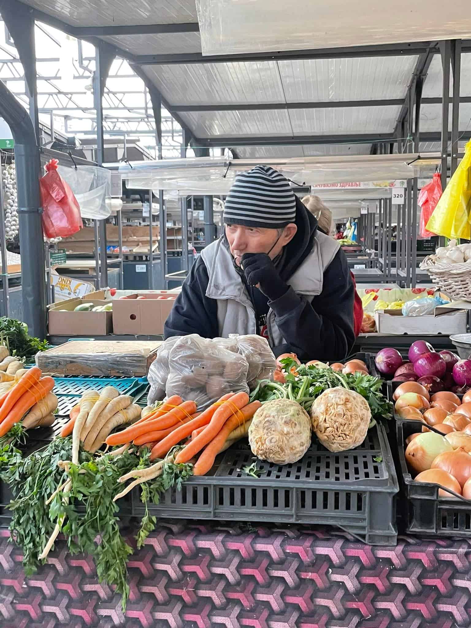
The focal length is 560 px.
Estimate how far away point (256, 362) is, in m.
1.853
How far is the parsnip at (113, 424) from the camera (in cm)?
162.7
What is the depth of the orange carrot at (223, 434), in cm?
143.1
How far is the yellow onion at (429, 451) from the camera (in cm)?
151.2
